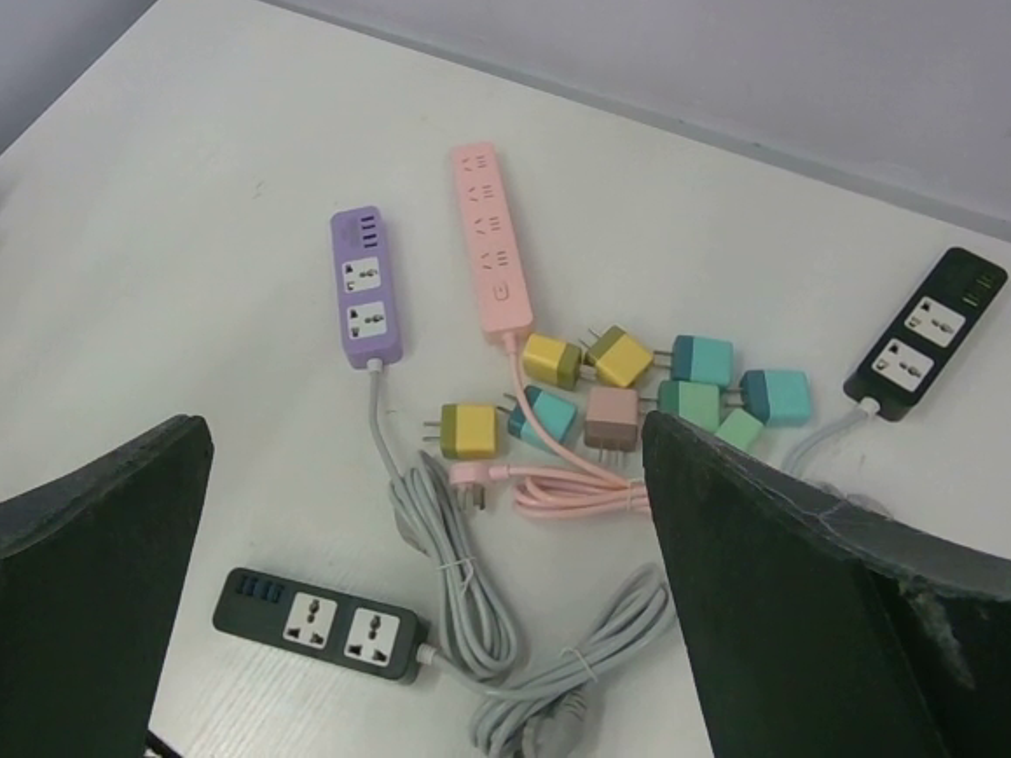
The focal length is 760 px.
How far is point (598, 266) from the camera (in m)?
0.699
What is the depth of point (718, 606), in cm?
11.0
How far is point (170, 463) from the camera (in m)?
0.128
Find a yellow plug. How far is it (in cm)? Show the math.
Pixel: (620, 357)
Edges: (595, 342), (639, 377)
Size in pixels = sqrt((639 - 595)**2 + (377 - 342)**2) = 56 px
Actual size ~ 4.5 cm
Distance from the camera = focal length * actual size / size in pixels = 760 * 4.5 / 56 = 61.1 cm
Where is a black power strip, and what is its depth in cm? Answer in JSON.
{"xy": [893, 378], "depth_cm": 57.6}
